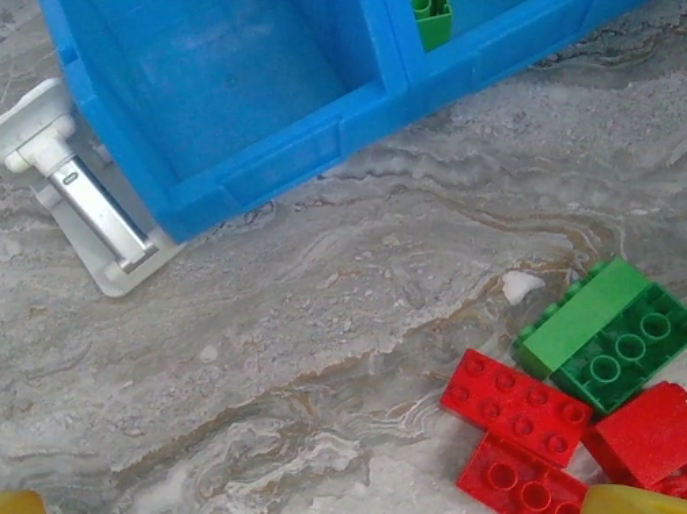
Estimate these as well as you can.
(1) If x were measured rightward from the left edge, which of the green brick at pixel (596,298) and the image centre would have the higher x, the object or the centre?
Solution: the object
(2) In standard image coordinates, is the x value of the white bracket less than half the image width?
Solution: yes
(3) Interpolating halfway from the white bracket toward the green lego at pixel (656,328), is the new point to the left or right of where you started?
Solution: right
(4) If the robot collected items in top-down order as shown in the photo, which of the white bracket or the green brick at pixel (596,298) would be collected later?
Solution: the green brick
